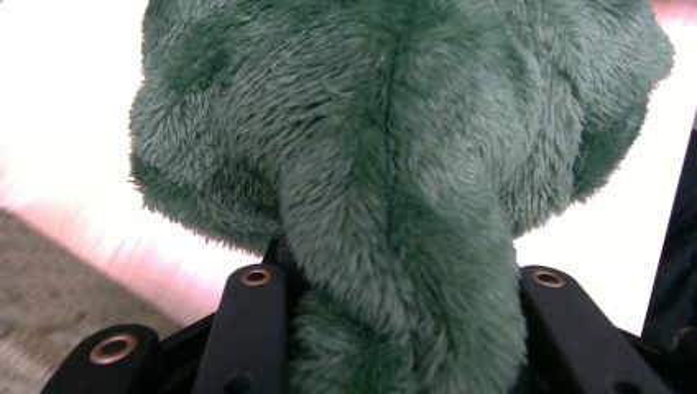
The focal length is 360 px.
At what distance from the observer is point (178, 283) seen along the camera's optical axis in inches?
10.28

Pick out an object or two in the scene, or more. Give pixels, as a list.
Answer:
- green plush toy (395, 164)

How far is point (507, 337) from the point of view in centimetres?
6.2

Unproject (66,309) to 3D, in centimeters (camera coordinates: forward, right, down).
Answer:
(18.5, -14.7, 5.9)

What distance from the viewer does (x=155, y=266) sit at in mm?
265

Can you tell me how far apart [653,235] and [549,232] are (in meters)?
0.078

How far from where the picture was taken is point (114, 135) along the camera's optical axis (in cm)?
29.3

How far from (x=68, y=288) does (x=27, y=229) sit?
3.73 inches

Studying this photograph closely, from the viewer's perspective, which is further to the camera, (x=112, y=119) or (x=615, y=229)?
(x=112, y=119)

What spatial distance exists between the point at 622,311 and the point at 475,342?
0.866 feet

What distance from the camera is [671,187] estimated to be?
275 mm

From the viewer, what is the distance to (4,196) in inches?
11.06

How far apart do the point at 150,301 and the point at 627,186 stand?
371 mm

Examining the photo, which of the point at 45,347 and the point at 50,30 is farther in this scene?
the point at 50,30

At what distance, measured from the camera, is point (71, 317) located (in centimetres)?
17.9

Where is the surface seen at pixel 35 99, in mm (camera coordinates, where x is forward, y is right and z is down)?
(303, -268, -84)

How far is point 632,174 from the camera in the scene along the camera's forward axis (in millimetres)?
278

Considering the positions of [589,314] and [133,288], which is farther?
[133,288]
